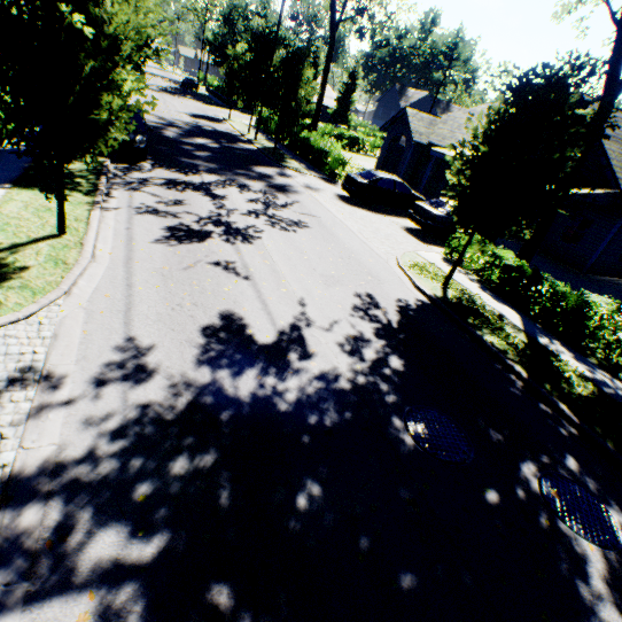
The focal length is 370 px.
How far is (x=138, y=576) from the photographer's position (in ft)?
10.8

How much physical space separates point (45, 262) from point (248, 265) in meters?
4.34

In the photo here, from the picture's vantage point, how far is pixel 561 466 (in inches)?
254

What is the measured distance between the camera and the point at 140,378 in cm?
518

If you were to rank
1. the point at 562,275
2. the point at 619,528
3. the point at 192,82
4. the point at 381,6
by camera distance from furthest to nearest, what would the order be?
the point at 192,82 → the point at 381,6 → the point at 562,275 → the point at 619,528

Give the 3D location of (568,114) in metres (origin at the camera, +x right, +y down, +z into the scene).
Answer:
(6.62, -5.10, 9.74)

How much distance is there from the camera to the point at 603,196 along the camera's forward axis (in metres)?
17.9

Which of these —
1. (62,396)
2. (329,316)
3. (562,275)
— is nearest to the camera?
(62,396)

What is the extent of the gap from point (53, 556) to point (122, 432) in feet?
4.52

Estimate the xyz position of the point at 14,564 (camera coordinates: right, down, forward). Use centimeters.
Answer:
(-255, 217, 308)

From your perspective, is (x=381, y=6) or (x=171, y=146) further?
(x=381, y=6)

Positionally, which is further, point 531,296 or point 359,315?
point 531,296

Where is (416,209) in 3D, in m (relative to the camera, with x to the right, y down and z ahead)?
(4.86, -4.78, 17.32)

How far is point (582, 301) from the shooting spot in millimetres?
10869

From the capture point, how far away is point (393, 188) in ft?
62.4

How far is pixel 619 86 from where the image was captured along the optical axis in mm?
11280

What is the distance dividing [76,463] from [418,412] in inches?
199

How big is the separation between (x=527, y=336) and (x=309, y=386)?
23.9ft

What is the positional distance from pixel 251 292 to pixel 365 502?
194 inches

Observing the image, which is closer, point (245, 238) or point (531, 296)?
point (245, 238)

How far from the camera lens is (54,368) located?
4.83 m

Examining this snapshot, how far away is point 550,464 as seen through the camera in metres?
6.40

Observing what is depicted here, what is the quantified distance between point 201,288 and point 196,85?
58.7 metres
